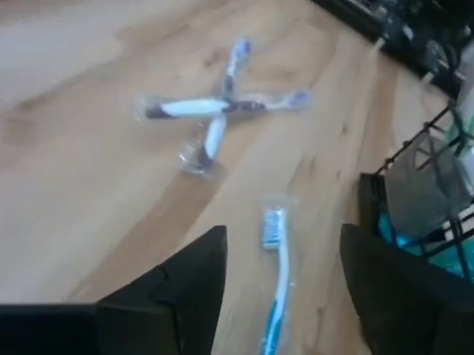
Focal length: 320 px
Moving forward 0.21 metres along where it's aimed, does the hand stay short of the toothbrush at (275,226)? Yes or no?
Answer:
No.
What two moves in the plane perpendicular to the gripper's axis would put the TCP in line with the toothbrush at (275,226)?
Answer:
0.001 metres right / 0.051 metres down.
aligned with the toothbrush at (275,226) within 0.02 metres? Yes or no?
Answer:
No.
